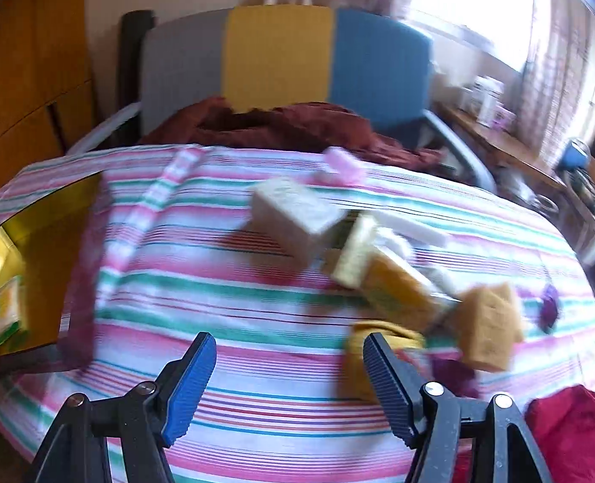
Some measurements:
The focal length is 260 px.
What's the camera depth reading for the spot at pixel (276, 303)? Give it in m. Answer: 0.238 m
From the camera, how far is the spot at pixel (168, 201)? Give it in m. Answer: 0.344 m
Say whether the spot at pixel (486, 332) is located less than 0.3 m from the camera that shot this. Answer: Yes
